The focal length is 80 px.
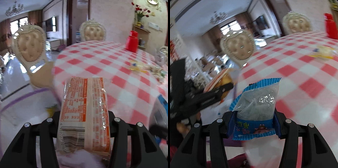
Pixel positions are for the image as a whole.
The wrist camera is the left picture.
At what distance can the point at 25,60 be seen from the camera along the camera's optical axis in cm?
68.1

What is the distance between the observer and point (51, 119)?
0.07 m

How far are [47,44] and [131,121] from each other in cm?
336.1

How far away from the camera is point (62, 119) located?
0.07m

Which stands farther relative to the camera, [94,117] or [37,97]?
[37,97]

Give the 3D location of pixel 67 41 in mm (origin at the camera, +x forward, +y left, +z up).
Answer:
(2479, 574, 1500)

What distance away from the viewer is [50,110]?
0.28 metres

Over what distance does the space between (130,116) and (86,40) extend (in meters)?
1.33

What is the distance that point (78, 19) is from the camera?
232.3 cm

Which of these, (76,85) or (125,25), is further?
(125,25)

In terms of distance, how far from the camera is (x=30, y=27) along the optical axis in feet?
2.10

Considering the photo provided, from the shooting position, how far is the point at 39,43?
2.678ft

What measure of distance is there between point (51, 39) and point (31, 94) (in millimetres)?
3610

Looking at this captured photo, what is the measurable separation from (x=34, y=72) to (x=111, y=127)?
1.01 meters

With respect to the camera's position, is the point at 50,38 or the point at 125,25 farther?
the point at 50,38

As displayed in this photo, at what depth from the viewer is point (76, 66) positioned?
1.118ft

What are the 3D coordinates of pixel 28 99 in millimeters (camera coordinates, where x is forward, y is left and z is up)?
(235, 203, -55)
